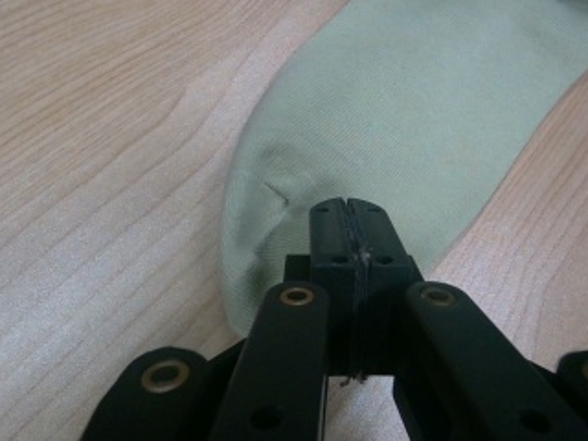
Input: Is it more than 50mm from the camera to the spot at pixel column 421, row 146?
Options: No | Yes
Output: Yes
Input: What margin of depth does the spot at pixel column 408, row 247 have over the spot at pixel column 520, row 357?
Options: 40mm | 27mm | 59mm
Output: 59mm
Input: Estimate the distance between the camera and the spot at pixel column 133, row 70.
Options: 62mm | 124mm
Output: 124mm
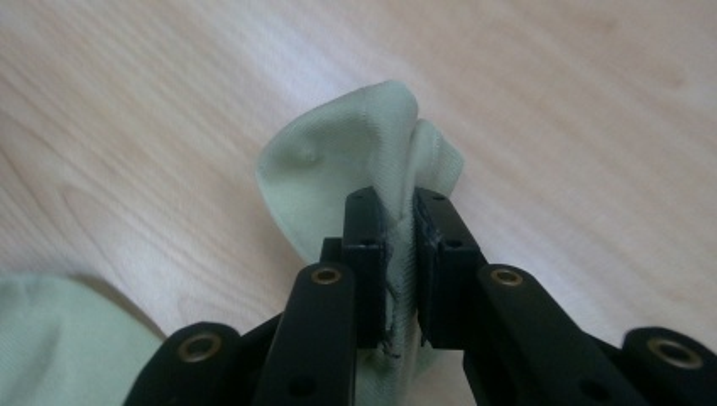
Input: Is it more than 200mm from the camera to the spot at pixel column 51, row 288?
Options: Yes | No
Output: No
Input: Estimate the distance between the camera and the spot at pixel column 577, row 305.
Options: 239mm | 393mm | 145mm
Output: 145mm
